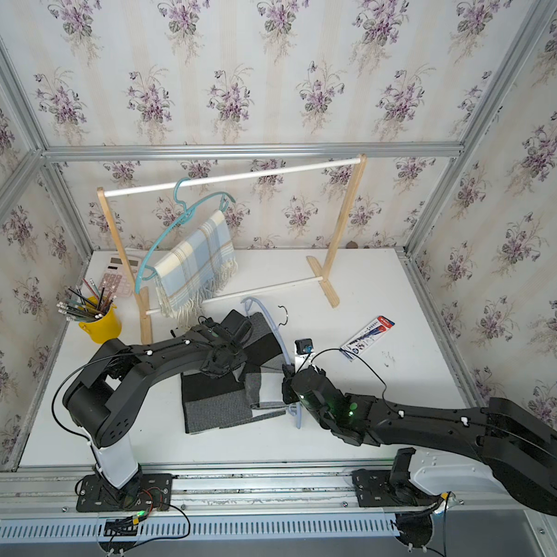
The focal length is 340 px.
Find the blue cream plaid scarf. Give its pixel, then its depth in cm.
(199, 271), 91.5 cm
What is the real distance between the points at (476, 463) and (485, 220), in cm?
68.5
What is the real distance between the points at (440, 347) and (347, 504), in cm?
52.6
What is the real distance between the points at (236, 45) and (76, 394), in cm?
81.7
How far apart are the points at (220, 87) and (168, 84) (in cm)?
13.2
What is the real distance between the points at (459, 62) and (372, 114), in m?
0.212
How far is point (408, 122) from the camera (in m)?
0.936
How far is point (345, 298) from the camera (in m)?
1.090
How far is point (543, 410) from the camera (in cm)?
76.2
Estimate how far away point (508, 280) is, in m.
0.862
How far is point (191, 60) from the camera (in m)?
0.823
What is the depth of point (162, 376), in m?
0.551
